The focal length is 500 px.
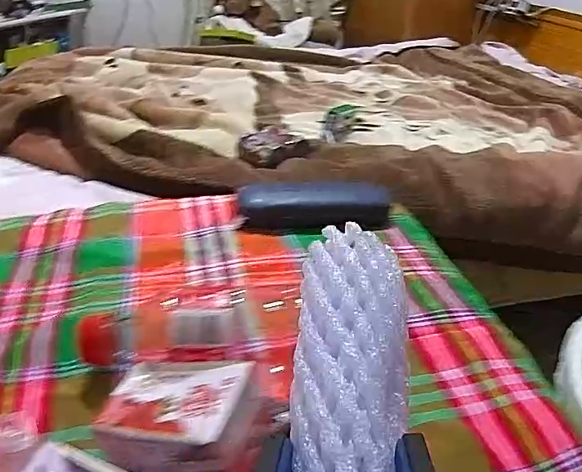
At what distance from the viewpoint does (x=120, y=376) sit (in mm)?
281

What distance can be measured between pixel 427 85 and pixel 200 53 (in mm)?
785

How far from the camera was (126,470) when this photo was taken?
7.92 inches

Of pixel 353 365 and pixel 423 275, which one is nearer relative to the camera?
pixel 353 365

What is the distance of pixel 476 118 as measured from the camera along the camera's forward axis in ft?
4.043

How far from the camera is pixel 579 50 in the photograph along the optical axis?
1607mm

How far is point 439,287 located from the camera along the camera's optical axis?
0.381m

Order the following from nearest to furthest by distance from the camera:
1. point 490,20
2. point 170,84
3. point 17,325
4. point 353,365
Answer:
point 353,365, point 17,325, point 170,84, point 490,20

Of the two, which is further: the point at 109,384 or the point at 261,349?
the point at 261,349

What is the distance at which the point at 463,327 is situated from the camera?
1.092 feet

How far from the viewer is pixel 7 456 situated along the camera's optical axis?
0.183m

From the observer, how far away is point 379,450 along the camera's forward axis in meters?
0.105

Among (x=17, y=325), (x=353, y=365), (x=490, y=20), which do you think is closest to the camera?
(x=353, y=365)

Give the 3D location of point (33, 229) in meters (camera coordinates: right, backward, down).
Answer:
(-0.249, -0.444, -0.015)

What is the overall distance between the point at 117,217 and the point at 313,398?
15.83 inches

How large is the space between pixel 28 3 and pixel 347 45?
5.671 ft

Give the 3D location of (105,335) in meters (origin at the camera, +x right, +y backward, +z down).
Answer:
(-0.105, -0.265, 0.052)

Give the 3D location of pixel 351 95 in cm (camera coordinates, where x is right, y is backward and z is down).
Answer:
(15.6, -132.4, -38.6)

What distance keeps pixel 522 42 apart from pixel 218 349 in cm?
216.3

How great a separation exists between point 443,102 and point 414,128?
1.115 feet

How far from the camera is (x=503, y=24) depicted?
1981mm

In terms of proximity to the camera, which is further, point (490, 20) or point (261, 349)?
point (490, 20)

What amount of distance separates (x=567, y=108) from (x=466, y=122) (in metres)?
0.306
